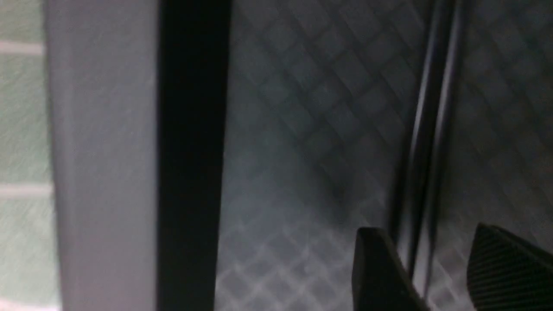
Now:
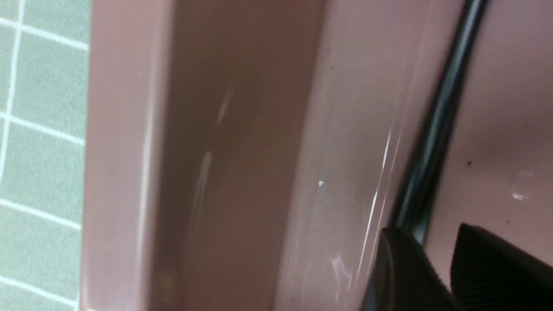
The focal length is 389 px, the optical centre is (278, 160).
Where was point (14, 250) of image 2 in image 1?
out of view
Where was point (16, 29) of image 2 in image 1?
out of view
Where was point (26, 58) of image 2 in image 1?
out of view
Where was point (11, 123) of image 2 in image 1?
out of view
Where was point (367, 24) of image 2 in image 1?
out of view
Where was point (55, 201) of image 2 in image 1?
out of view
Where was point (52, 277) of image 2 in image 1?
out of view
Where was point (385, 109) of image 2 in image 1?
out of view
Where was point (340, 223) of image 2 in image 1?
out of view
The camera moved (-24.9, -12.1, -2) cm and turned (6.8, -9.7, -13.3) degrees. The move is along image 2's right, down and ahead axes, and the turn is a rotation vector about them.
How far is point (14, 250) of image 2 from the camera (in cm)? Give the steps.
Same point in image 1: out of view, so can't triangulate
Estimated depth ≈ 19.3 cm
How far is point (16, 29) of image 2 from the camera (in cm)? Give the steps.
Same point in image 1: out of view, so can't triangulate
Estimated depth ≈ 17.1 cm
